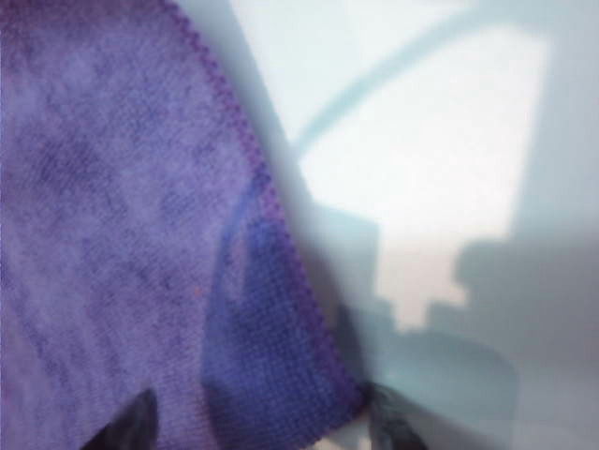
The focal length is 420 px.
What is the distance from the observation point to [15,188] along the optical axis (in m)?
0.15

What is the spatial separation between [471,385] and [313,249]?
0.05 m

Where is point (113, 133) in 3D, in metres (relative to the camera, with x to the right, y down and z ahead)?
(-0.052, -0.024, 0.116)

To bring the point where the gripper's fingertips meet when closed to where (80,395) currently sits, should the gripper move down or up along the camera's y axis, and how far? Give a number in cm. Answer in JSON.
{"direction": "down", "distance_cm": 3.2}

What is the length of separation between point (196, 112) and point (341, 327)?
0.06 meters

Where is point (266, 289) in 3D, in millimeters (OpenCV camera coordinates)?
(-9, 15, 100)

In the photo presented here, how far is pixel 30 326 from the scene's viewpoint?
18.4 cm

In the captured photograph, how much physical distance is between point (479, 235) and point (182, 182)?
2.78 inches

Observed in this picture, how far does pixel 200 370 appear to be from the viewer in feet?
0.40

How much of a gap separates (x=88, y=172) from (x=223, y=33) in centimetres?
5.9

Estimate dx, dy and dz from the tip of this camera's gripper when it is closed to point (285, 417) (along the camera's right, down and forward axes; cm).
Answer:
(0.4, 1.0, 0.8)

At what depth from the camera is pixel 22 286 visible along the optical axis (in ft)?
0.58

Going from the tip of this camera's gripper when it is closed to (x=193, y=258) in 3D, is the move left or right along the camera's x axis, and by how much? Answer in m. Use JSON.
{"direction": "left", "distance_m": 0.021}

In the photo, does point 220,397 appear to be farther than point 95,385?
No

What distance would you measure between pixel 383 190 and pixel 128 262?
81 mm

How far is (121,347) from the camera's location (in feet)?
0.47

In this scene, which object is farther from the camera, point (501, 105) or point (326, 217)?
point (326, 217)

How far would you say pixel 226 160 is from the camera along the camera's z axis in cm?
10.0

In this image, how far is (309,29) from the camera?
3.54 inches

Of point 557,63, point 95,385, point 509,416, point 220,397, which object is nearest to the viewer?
point 557,63

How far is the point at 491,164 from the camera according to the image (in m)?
0.08

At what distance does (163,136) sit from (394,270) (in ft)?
0.21

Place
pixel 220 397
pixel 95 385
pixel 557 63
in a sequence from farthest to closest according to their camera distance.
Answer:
pixel 95 385 > pixel 220 397 > pixel 557 63

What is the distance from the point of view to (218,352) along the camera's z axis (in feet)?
0.37

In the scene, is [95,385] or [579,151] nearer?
[579,151]

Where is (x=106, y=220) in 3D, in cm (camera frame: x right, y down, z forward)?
(-6.0, -0.1, 12.9)

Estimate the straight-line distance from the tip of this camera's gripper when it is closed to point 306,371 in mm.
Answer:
10
